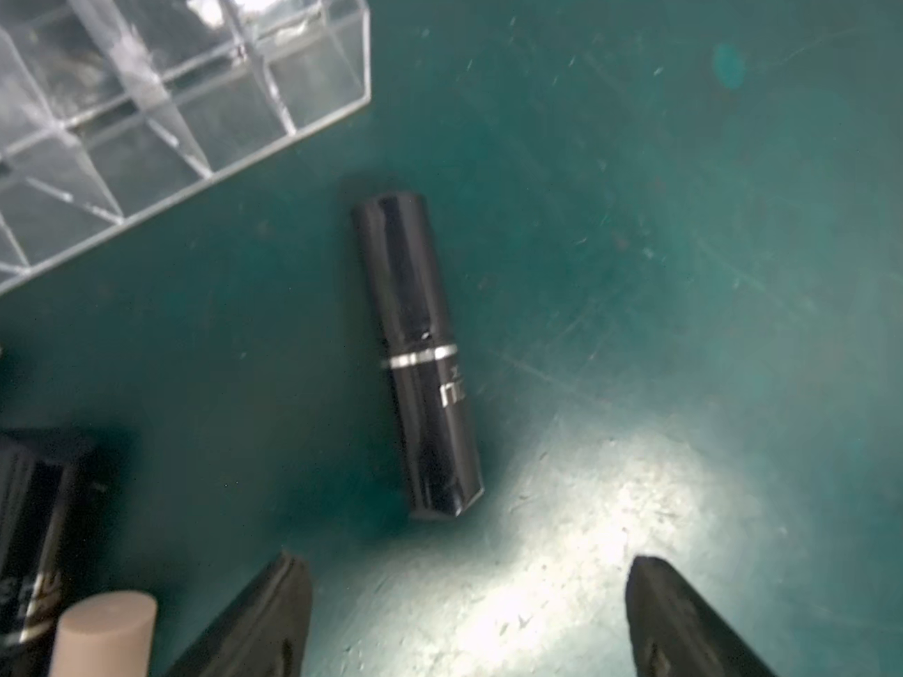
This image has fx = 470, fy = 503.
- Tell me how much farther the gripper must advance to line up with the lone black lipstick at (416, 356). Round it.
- ~4 cm.
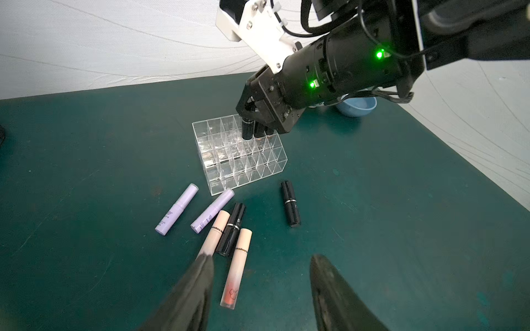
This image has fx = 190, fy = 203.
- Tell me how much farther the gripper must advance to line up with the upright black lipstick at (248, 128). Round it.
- ~20 cm.
